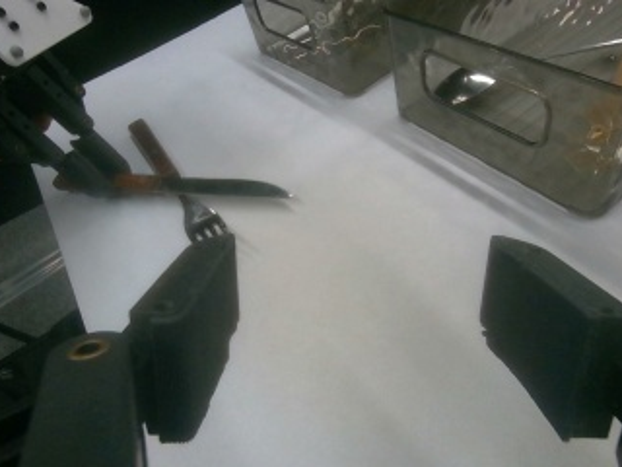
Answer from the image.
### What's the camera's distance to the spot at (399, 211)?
10 in

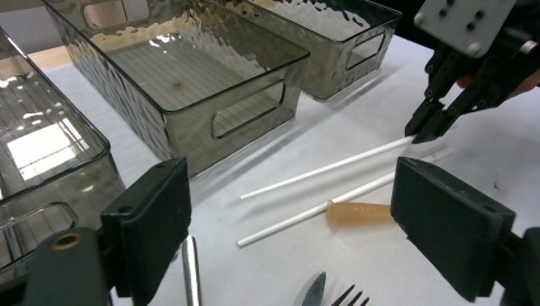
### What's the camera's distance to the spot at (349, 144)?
11 in

